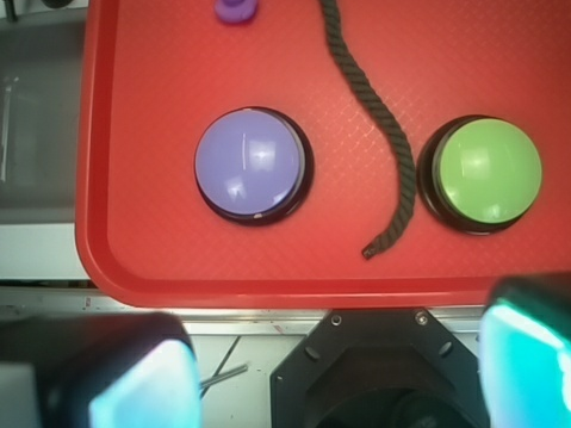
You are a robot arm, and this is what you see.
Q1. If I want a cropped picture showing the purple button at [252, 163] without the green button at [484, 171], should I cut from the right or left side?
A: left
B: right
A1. B

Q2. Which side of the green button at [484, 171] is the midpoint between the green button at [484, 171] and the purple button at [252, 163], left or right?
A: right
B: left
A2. B

